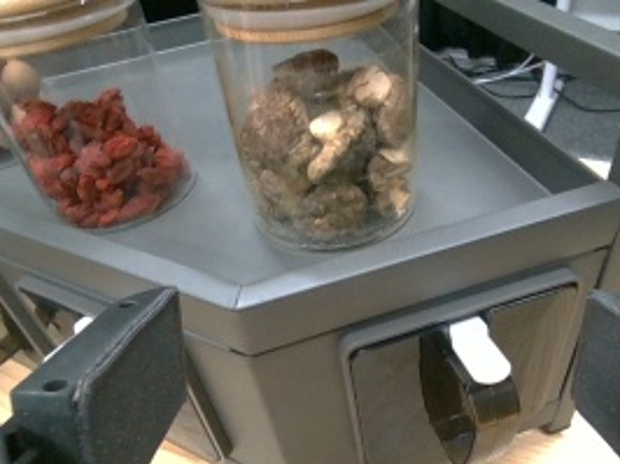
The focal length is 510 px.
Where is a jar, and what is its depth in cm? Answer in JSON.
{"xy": [315, 61], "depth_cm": 13.5}
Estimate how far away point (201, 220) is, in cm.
20.3
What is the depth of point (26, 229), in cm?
17.6
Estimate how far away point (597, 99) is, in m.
1.71
